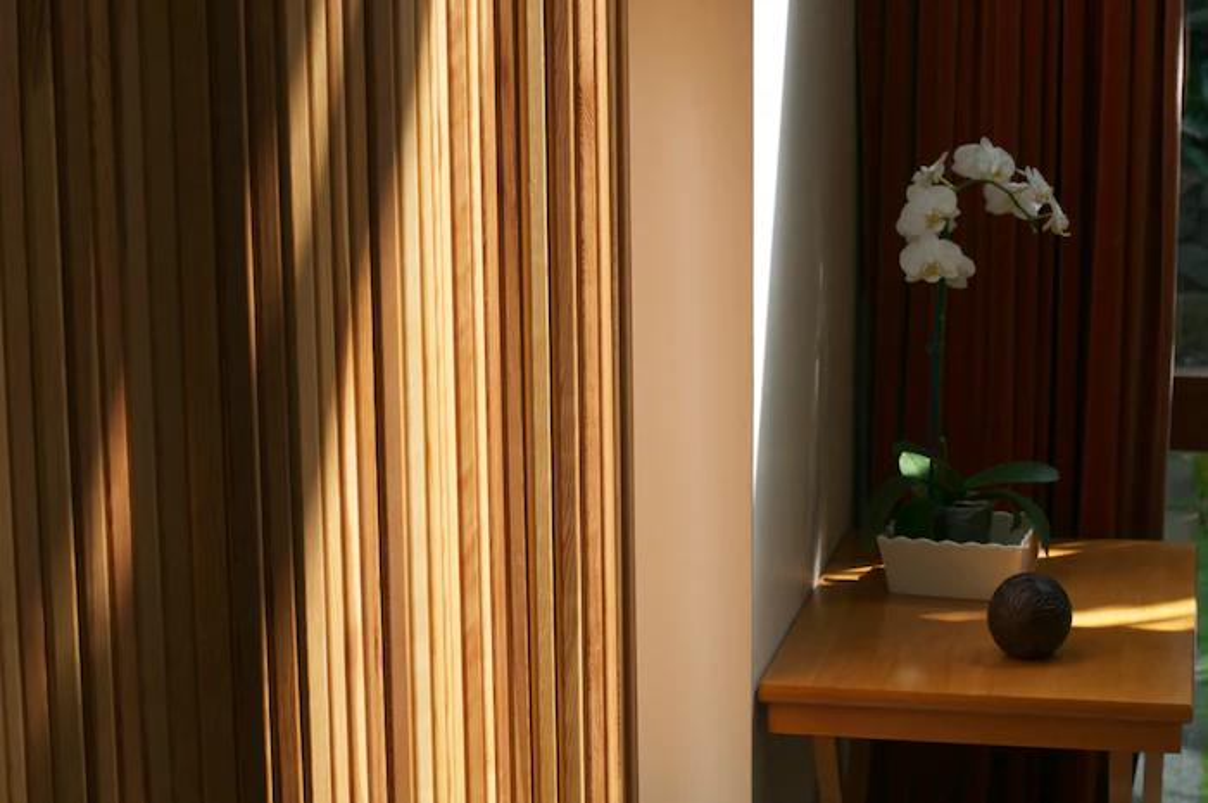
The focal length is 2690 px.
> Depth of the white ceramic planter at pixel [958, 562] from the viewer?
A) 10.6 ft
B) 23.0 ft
A) 10.6 ft
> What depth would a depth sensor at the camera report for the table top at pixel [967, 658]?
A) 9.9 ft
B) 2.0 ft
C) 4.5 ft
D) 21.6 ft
A) 9.9 ft
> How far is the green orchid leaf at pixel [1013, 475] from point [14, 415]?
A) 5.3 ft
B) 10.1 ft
A) 5.3 ft
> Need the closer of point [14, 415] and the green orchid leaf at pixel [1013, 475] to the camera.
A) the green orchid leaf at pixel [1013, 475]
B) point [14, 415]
B) point [14, 415]
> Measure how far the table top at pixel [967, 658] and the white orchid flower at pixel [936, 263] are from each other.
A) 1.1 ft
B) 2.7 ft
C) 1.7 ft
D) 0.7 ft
C) 1.7 ft
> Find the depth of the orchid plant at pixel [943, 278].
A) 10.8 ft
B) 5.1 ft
A) 10.8 ft
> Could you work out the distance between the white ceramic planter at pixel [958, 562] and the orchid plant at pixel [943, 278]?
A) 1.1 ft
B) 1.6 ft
A) 1.1 ft
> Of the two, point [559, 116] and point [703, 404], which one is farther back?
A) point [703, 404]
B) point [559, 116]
A) point [703, 404]
